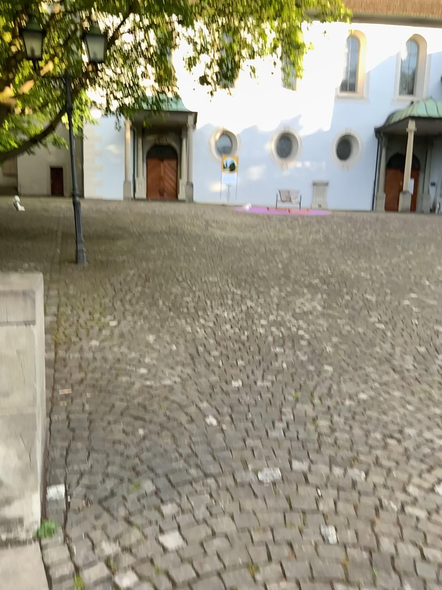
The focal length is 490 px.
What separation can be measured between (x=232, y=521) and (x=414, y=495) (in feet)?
2.67

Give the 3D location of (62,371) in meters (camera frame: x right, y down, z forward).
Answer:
(-1.10, 0.58, 3.43)

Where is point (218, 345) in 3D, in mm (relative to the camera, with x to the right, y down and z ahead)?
(-12, 477, 4105)

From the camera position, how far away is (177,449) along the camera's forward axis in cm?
244

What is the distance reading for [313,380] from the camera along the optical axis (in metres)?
3.40

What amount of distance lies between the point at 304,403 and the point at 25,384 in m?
1.80

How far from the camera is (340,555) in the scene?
1737mm

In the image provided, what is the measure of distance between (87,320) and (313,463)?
9.61 feet

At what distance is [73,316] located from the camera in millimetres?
4754

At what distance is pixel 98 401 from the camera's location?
9.77ft

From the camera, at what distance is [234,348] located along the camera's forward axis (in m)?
4.05

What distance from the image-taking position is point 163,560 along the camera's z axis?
1.70m

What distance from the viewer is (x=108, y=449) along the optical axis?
241 cm

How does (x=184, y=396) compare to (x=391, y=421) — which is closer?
(x=391, y=421)

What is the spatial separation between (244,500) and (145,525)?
0.42 metres

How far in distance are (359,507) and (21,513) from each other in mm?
1314

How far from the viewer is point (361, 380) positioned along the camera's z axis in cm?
342

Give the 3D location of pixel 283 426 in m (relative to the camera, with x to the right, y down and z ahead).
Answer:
(0.35, 0.76, 2.72)

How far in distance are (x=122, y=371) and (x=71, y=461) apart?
121 centimetres
